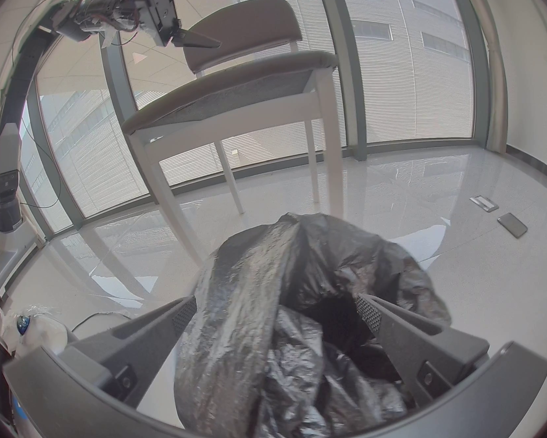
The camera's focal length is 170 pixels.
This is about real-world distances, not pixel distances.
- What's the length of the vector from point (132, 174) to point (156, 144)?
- 125.3 centimetres
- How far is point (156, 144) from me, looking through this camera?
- 23.9 centimetres
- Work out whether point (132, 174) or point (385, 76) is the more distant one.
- point (132, 174)
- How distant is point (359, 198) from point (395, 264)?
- 58.9 centimetres
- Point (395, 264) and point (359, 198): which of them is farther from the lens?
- point (359, 198)
